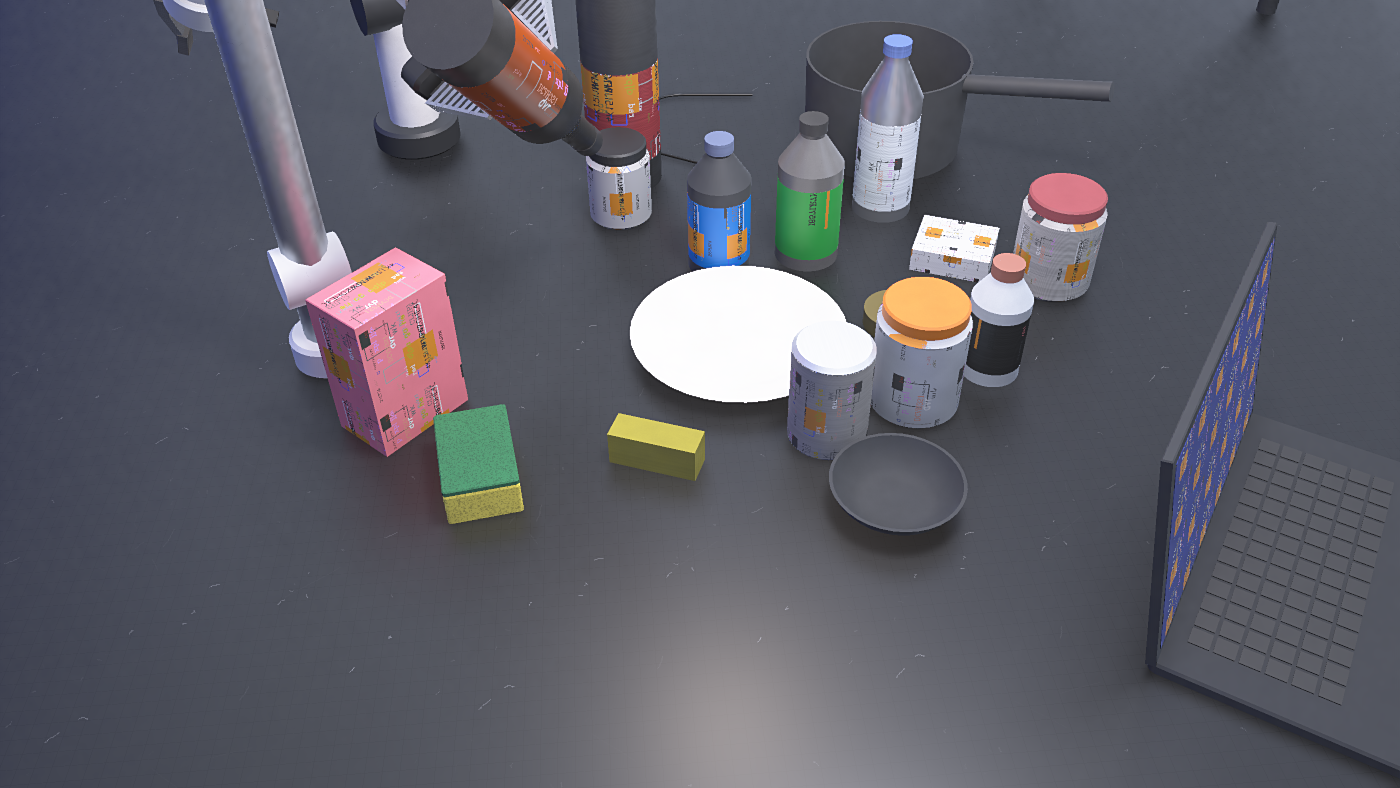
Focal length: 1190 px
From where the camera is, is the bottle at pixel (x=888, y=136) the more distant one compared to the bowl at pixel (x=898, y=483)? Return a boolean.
True
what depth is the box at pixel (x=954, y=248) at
About 1.29 m.
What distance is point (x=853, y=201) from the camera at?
About 1.39 m.
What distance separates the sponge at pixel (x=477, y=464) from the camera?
About 1.03 m.
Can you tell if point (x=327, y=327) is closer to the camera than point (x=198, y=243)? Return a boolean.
True
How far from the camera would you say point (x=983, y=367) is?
About 1.15 m.
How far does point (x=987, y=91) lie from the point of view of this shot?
About 1.39 m.
